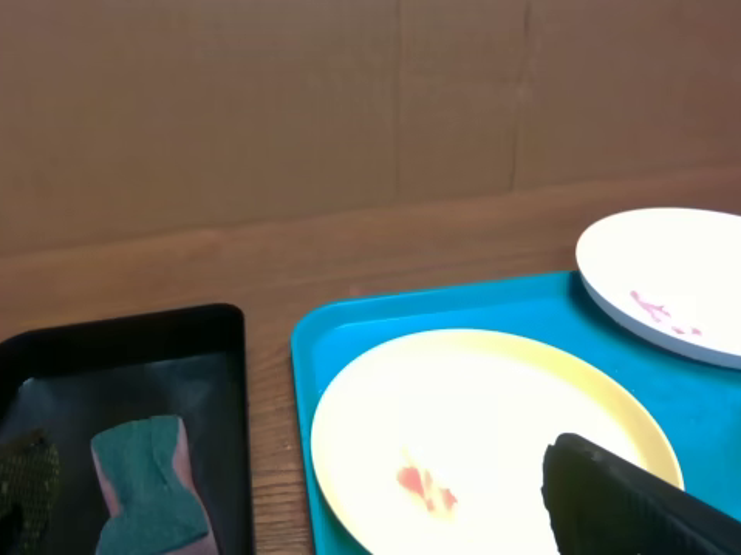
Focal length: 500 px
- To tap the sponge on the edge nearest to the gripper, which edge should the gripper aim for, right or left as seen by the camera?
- right
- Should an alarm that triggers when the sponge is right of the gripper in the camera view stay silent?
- yes
